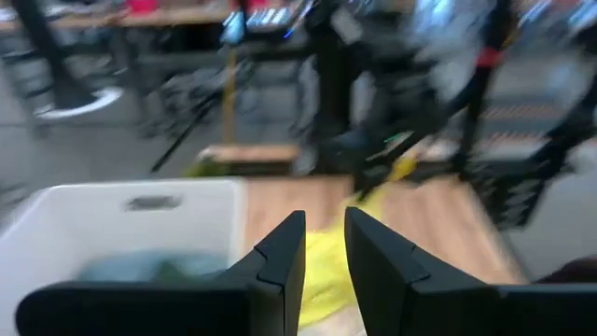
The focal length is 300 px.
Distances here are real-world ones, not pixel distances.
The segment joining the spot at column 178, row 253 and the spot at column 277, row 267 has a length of 53.2cm.
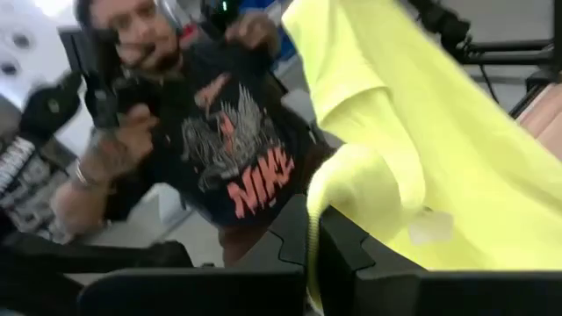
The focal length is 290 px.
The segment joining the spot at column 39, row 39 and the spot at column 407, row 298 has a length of 389.1cm.
